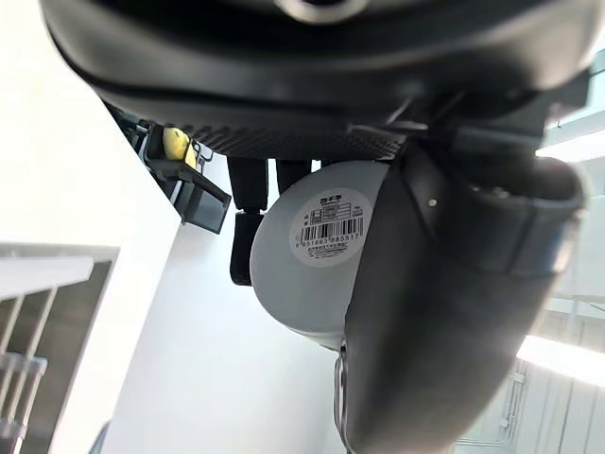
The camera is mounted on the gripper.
**Can you see whether the spot at pixel (348, 65) or the spot at pixel (66, 175) is farther from the camera? Format: JSON**
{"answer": "spot at pixel (66, 175)"}

**Which is the more faraway one, the spot at pixel (31, 235) or the spot at pixel (360, 430)? Format: JSON**
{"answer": "spot at pixel (31, 235)"}

**What distance separates the spot at pixel (442, 144) from the camera (cm)? Format: JSON**
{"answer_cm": 4.6}

